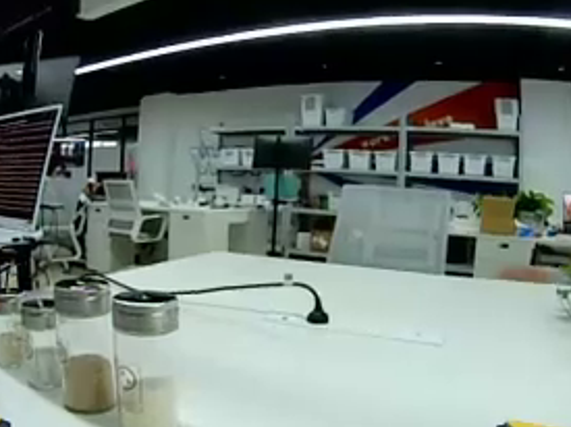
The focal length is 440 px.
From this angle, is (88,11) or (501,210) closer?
(501,210)

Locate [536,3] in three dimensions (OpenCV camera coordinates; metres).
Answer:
(2.268, -1.891, 3.121)

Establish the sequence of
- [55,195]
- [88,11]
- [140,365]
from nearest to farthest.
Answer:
[140,365] < [55,195] < [88,11]

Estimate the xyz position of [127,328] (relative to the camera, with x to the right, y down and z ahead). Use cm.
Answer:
(-12.4, 9.1, 32.2)

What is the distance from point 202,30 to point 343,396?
4.546m

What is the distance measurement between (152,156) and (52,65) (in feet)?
12.373

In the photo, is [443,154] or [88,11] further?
[443,154]

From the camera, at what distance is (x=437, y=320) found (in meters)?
0.745

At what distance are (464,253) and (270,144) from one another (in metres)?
2.149

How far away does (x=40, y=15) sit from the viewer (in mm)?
620

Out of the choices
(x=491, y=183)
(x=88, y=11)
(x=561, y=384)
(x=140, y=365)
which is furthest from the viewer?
(x=491, y=183)

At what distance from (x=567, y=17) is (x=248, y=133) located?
13.378ft

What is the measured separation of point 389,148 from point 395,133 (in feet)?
0.661

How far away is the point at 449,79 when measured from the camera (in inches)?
200.76

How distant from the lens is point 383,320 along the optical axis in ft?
2.400

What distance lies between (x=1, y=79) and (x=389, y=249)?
1927mm

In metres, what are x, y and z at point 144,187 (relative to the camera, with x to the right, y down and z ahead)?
(-1.856, -0.352, 5.567)

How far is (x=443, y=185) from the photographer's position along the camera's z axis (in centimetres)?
502.7

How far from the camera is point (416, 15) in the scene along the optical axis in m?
3.367

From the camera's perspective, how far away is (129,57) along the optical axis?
4483mm

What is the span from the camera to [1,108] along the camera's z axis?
1718mm

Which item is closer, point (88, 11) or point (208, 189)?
point (88, 11)

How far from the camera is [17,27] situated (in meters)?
0.655
